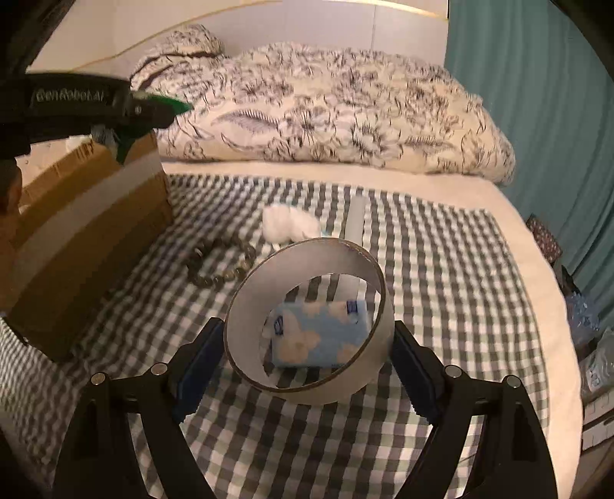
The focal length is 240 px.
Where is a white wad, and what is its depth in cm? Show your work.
Pixel: (288, 225)
Edges: (260, 225), (317, 219)
Apparent size = √((317 − 260)² + (225 − 219)²) = 57 px
Actual size ≈ 6.2 cm
Depth = focal length × actual size / apparent size = 240 × 6.2 / 57 = 26.1 cm
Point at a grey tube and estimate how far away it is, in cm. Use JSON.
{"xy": [355, 217], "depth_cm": 29.5}
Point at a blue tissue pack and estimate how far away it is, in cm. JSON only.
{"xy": [322, 334], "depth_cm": 17.0}
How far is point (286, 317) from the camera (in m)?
0.181
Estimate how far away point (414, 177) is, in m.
0.405
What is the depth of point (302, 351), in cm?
16.5
